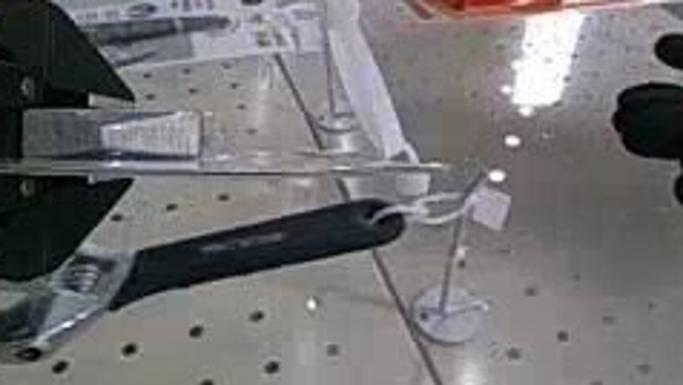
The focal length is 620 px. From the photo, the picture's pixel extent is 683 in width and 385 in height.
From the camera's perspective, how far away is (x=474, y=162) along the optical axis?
1.334ft

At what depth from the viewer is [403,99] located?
0.46 m

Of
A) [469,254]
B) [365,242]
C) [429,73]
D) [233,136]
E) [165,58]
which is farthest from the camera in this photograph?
[429,73]

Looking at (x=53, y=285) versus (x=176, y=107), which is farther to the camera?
(x=176, y=107)

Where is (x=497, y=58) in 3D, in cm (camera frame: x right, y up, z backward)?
(13.2, 11.3, -50.9)

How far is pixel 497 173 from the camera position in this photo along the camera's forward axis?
399 millimetres

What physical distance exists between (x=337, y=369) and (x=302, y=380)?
16mm

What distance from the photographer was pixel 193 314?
0.31m

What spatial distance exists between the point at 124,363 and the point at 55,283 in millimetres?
94

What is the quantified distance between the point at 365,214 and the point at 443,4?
206mm

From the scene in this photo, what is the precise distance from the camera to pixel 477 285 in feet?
1.08

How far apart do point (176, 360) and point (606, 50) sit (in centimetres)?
44.2

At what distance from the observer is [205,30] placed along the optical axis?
342 mm

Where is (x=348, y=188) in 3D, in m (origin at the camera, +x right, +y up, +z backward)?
(0.005, 0.003, -0.382)

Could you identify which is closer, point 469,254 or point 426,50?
point 469,254

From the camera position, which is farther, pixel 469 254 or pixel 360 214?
pixel 469 254

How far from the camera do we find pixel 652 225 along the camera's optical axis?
0.37 meters

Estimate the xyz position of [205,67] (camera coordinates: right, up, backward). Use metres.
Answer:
(-0.103, 0.096, -0.475)

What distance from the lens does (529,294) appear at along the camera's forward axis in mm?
327

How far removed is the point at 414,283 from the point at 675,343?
13.5 centimetres

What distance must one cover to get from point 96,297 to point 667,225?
1.058ft

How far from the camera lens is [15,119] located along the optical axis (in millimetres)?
118

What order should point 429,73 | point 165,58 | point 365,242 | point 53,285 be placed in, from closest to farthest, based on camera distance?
1. point 53,285
2. point 365,242
3. point 165,58
4. point 429,73
